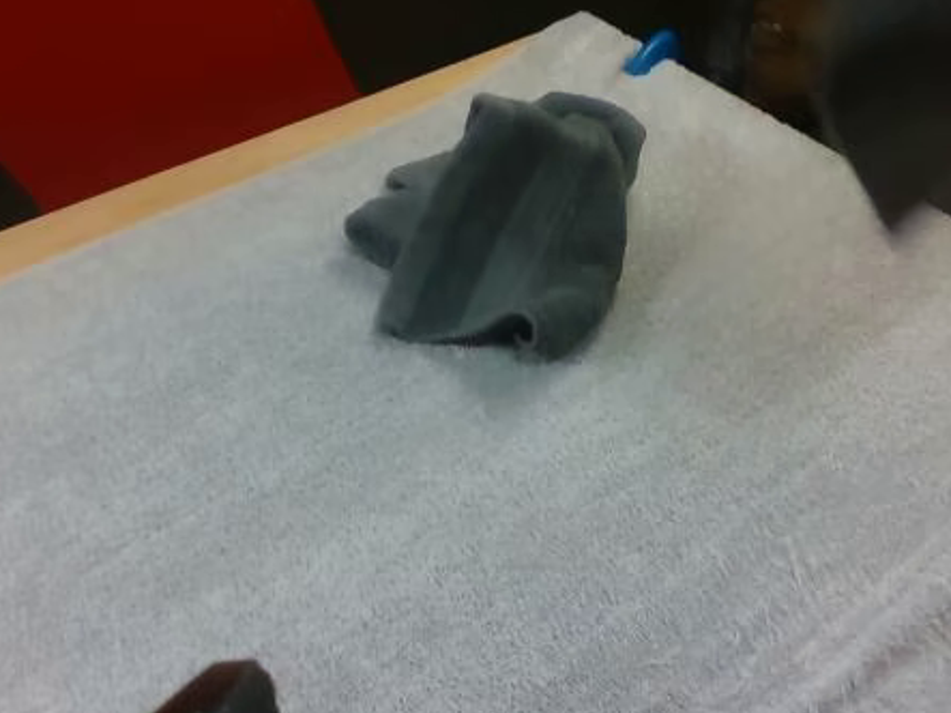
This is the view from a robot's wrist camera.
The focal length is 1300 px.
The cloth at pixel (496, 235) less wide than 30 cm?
yes
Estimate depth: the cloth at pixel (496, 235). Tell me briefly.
From the viewpoint of this photo, the cloth at pixel (496, 235) is 64.5 cm away.
